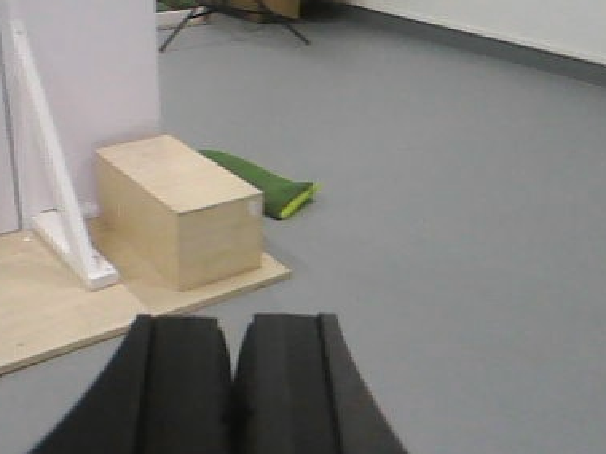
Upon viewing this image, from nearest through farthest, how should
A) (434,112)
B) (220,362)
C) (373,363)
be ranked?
(220,362), (373,363), (434,112)

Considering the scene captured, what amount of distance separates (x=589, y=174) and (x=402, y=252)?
934mm

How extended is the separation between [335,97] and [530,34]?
115.9cm

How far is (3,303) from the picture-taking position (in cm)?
171.6

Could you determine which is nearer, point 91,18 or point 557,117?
point 91,18

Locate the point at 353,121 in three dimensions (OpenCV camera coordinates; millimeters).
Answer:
(199, -418, 3125)

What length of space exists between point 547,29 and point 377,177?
1741mm

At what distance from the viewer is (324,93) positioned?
3493mm

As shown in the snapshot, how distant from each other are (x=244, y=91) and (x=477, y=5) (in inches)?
56.62

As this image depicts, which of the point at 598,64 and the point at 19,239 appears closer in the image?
the point at 19,239

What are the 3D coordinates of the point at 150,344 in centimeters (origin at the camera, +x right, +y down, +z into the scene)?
(-2.5, 1.9, 12.8)

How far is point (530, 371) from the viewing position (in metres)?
1.705

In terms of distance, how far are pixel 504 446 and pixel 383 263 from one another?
67.8 cm

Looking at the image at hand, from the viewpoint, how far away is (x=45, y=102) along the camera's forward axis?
1758mm

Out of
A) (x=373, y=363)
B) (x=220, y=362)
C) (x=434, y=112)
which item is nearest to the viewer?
(x=220, y=362)

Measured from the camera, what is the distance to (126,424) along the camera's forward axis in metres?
0.105

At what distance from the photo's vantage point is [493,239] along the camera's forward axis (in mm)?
2246

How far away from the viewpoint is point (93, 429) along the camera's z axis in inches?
4.11

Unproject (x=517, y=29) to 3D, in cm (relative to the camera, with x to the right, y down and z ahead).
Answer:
(106.4, -98.8, 397.3)

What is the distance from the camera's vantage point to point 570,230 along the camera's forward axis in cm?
232.7

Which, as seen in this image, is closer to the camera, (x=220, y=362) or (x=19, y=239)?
(x=220, y=362)

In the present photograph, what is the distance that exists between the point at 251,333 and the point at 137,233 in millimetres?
1827

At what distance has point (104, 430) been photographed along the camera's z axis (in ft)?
0.341
